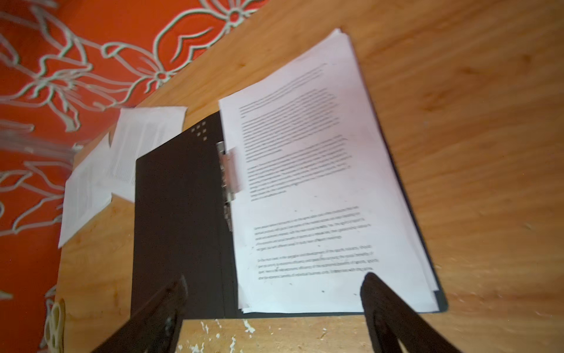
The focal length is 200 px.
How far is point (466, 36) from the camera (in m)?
0.201
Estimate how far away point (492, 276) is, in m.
0.162
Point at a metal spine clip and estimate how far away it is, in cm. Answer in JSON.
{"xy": [224, 158], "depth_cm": 31.8}
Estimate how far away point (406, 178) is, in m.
0.203
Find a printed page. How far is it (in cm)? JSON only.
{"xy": [324, 226], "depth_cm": 23.1}
